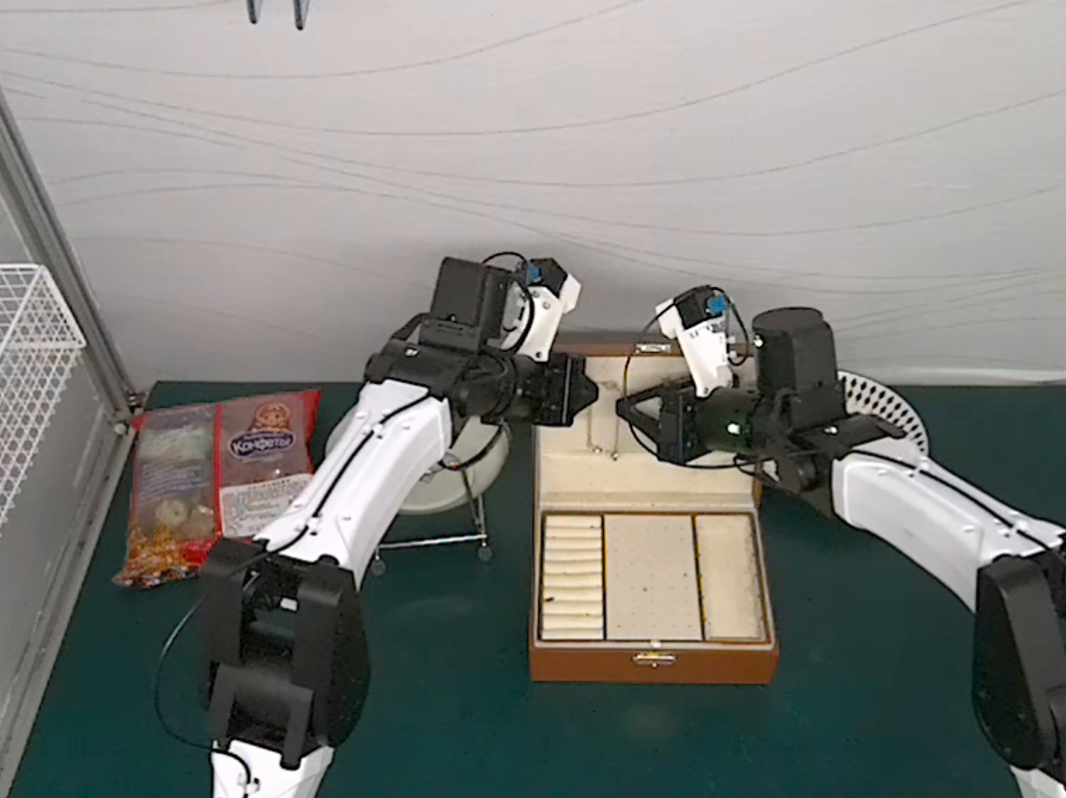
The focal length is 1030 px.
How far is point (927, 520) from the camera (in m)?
0.679
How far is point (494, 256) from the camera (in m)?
0.899
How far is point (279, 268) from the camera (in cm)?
113.4
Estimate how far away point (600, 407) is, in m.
1.005
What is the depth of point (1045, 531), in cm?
62.9
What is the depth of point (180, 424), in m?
1.130
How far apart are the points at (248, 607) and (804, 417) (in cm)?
44.3
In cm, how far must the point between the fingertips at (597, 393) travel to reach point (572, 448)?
7.1
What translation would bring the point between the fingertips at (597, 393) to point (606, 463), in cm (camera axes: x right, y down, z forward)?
1.0, 6.7, 5.0
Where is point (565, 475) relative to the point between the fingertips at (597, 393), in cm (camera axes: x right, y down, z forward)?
-3.2, 7.9, 5.2
